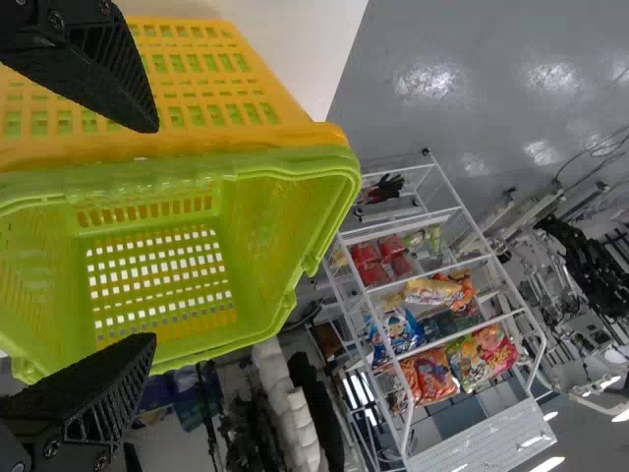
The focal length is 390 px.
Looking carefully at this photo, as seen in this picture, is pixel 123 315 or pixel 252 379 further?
pixel 252 379

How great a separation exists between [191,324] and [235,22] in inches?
13.64

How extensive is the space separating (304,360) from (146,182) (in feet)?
11.416

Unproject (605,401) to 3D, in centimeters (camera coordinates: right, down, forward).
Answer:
(235.0, 136.4, 307.4)

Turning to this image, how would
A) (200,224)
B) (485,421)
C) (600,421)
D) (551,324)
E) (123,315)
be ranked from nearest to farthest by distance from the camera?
(123,315) → (200,224) → (485,421) → (551,324) → (600,421)

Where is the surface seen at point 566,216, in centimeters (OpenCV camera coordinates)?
(281.9, -17.2, 426.6)

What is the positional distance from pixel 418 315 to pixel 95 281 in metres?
1.777

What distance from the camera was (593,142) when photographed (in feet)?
9.338

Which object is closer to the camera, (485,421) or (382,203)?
(485,421)

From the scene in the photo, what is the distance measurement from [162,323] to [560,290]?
3568 mm

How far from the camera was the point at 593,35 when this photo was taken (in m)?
1.770

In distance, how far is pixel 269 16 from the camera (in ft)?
1.196

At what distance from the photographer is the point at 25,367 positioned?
31.2cm

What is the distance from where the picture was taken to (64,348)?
402 mm

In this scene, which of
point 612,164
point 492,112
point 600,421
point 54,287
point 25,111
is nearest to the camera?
point 25,111

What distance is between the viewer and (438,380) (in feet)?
5.288

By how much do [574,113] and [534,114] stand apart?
1.277 feet

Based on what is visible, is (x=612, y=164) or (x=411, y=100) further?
(x=612, y=164)

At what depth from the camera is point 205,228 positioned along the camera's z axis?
0.544m

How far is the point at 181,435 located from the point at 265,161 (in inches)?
194.84

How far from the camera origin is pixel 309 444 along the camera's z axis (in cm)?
294.4

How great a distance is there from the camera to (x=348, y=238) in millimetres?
1724

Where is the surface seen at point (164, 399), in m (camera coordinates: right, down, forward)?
(-1.455, 1.636, 3.742)
